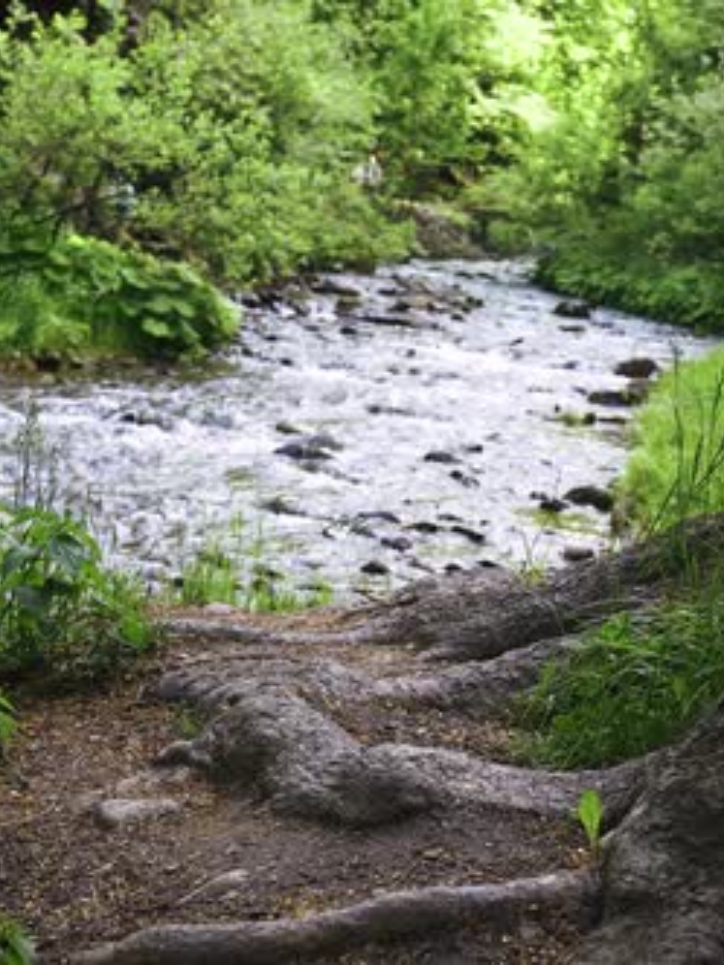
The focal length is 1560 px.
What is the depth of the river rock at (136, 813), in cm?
378.9
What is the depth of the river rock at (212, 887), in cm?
330.5
